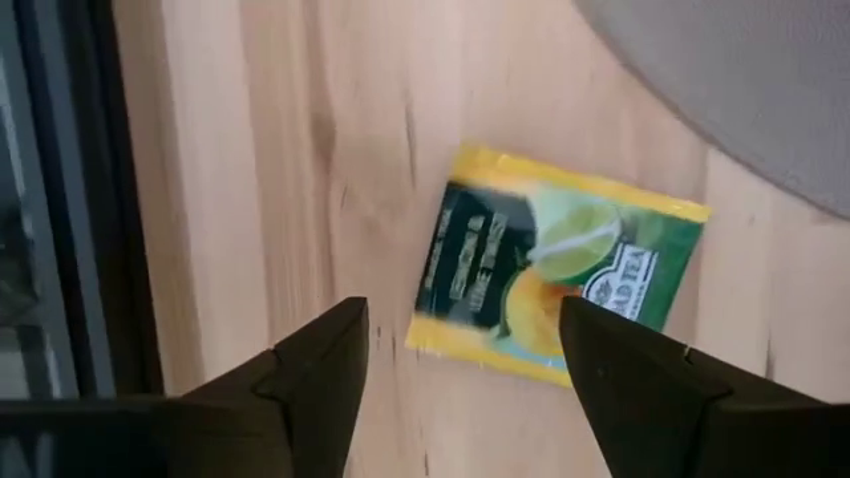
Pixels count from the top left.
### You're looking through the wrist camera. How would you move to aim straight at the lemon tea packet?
right by 27 mm; up by 14 mm

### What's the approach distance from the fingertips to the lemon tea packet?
27 mm

